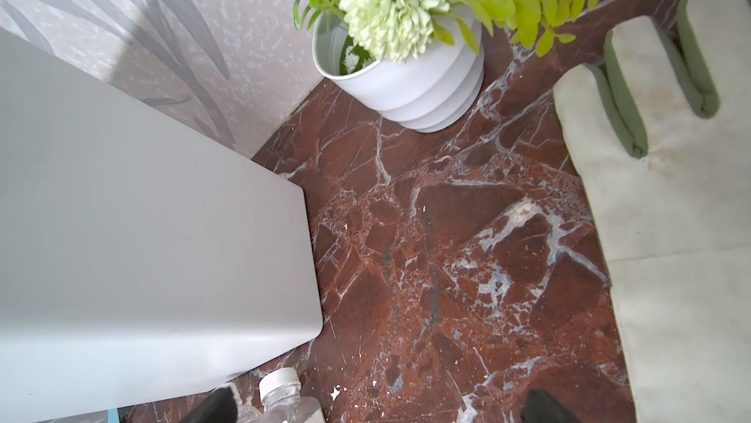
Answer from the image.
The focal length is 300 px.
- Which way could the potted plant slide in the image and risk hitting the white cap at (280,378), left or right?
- Left.
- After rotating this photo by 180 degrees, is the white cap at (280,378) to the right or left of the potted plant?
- Right.
